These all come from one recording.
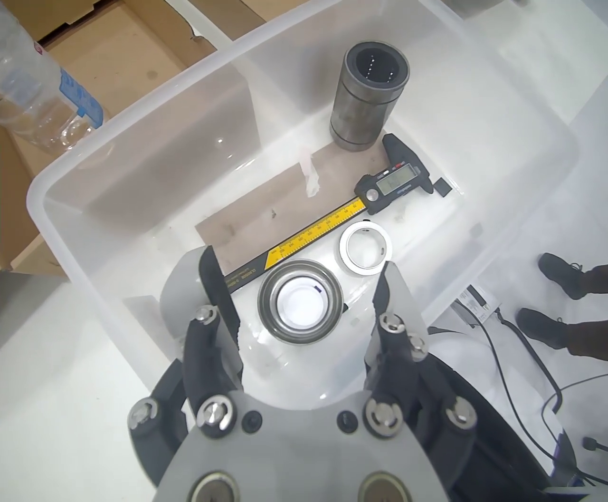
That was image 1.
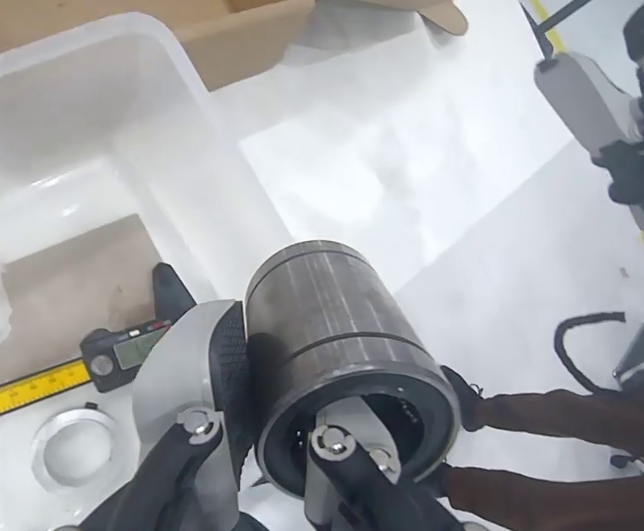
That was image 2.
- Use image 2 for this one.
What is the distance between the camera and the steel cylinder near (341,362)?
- The camera is 9.8cm from the steel cylinder near (341,362).
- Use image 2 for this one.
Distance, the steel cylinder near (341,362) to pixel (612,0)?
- I'd say 357.7cm.
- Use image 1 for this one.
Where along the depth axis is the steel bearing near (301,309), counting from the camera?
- About 18.8cm.
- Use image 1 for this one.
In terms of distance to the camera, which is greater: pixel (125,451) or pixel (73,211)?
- It would be pixel (125,451).
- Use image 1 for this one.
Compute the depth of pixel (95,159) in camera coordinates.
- That's 12.1cm.
